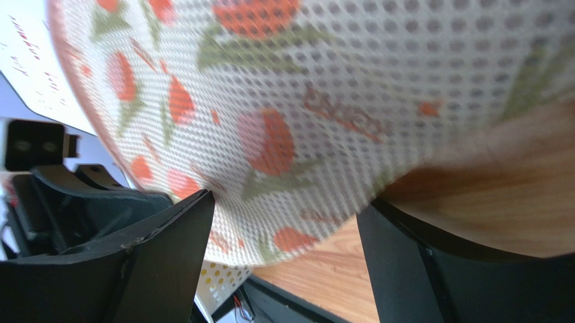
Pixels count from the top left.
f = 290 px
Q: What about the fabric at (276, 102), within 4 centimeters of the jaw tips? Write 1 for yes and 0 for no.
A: 0
